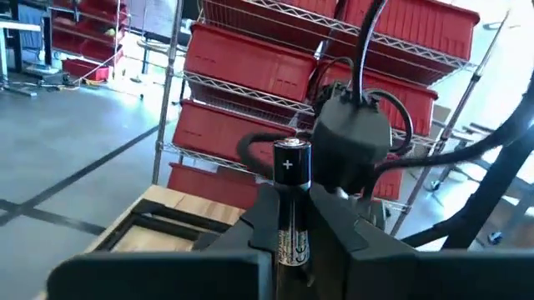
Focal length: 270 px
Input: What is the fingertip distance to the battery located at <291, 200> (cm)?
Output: My estimate: 1.0 cm.
